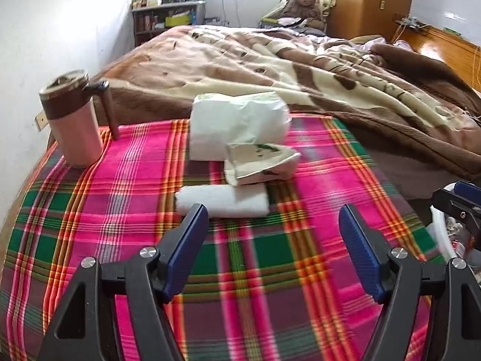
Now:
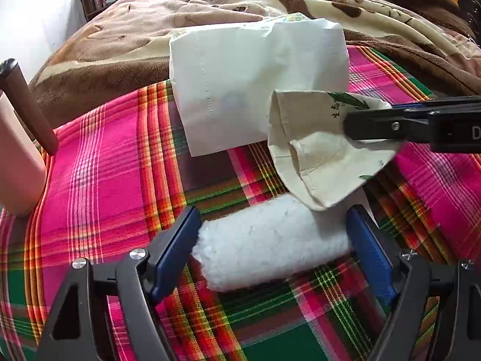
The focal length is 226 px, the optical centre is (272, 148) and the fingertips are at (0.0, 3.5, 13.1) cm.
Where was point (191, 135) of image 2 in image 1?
[191, 149]
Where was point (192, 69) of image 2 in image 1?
[199, 119]
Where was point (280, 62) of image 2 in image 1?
[244, 124]
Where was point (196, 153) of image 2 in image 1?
[193, 159]
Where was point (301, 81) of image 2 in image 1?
[251, 135]
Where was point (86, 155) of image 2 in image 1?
[134, 147]
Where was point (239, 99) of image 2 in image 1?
[218, 139]
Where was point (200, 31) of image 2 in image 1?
[210, 100]
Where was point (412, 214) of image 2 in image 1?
[296, 215]
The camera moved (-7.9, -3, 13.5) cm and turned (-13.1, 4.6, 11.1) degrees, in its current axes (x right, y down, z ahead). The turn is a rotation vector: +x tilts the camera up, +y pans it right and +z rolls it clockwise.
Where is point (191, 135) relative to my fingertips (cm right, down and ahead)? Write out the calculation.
Same point in image 1: (191, 149)
Lens distortion: too large to triangulate
Estimated depth ≈ 12.6 cm
Right of the camera ≈ -4.8 cm
Down from the camera ≈ -0.8 cm
From the fingertips = (right, down, depth) − fingertips = (-4.8, -0.8, 12.6) − (0.0, 3.5, 13.1) = (-4.8, -4.3, -0.5) cm
Between the fingers? no
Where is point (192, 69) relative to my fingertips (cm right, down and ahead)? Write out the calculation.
Same point in image 1: (199, 119)
Lens distortion: noticeable, but triangulation still works here
With the camera's turn undone = (199, 119) rotated by (13.1, -4.6, -11.1) degrees = (164, 81)
Parallax in x = 164 − 192 = -28 px
Pixels from centre = 164 − 272 = -108 px
Depth = (focal length × move right − pixels from centre × move ahead) / parallax = (226 × (-7.9) − (-108) × 13.5) / (-28) = (-1785.4 − (-1458)) / (-28) = -327.4 / (-28) = 11.7 cm
Right of the camera ≈ -4.6 cm
Down from the camera ≈ -4.5 cm
From the fingertips = (right, down, depth) − fingertips = (-4.6, -4.5, 11.7) − (0.0, 3.5, 13.1) = (-4.6, -8.0, -1.4) cm
Between the fingers? no
